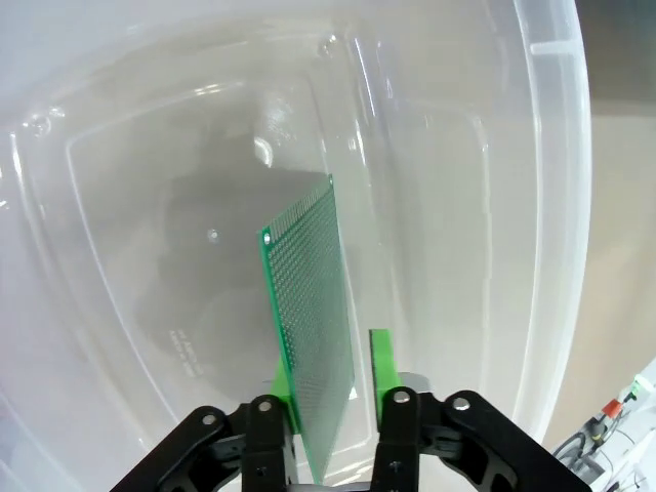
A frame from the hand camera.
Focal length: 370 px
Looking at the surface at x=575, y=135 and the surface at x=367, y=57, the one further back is the surface at x=367, y=57.
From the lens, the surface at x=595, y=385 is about 0.36 m away.
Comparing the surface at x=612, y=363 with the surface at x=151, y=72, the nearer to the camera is the surface at x=151, y=72.
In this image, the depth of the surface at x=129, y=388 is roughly 0.18 m.
